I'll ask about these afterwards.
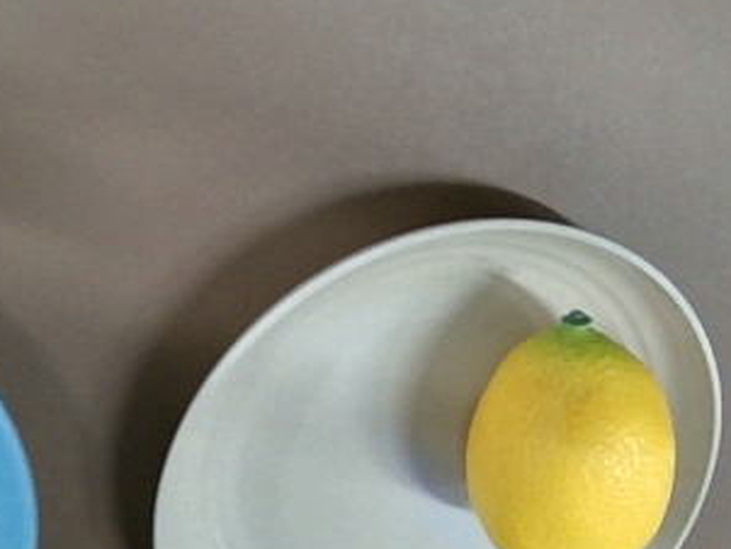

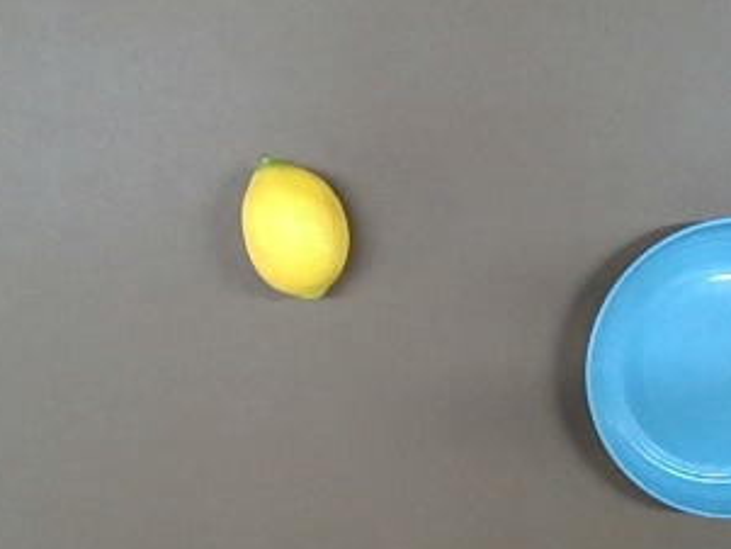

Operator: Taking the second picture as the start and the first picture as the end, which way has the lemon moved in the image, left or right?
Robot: right
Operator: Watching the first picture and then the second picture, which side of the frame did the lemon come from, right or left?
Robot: right
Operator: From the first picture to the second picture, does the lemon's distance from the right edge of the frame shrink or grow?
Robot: grow
